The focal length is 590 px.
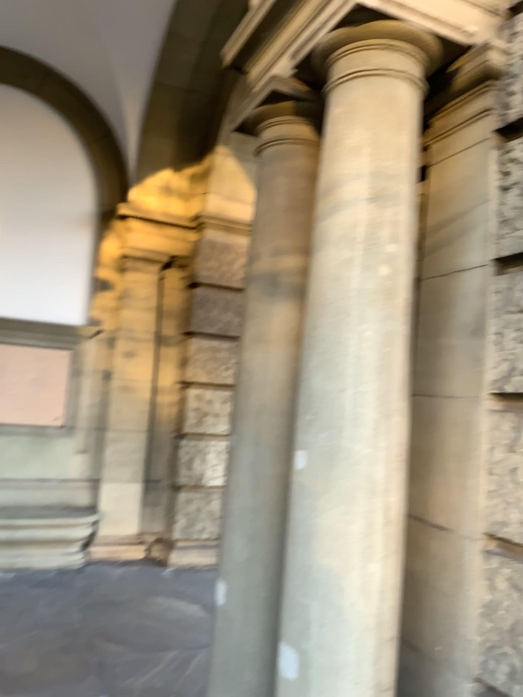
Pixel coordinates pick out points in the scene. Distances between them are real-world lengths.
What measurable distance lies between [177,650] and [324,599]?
7.44 feet

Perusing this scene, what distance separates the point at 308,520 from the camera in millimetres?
2033

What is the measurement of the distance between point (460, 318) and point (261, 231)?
995mm

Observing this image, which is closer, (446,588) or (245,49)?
(446,588)

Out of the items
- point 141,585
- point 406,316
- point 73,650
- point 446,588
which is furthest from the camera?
point 141,585

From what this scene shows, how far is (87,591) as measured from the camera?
4750 mm

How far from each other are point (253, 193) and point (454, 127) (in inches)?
37.3

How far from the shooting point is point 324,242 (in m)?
2.14

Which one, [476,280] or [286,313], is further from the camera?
[286,313]

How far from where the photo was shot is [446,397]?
235cm

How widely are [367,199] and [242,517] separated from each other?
4.75 ft

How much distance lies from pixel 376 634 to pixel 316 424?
71cm

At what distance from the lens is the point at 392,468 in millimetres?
1979

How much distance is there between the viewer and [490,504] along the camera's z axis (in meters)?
2.11

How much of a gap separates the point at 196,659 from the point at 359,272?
286 centimetres

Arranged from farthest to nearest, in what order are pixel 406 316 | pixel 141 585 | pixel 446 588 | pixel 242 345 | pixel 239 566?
1. pixel 141 585
2. pixel 242 345
3. pixel 239 566
4. pixel 446 588
5. pixel 406 316

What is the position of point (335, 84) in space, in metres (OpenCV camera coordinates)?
(0.28, -0.97, 2.20)

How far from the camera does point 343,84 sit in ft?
7.15

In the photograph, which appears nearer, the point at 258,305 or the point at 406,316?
the point at 406,316

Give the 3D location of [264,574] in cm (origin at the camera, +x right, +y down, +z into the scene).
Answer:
(2, 101, 253)

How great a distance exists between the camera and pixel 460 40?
215cm

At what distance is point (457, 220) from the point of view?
2.39 meters

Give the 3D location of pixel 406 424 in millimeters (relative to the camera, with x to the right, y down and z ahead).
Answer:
(513, 296, 2068)
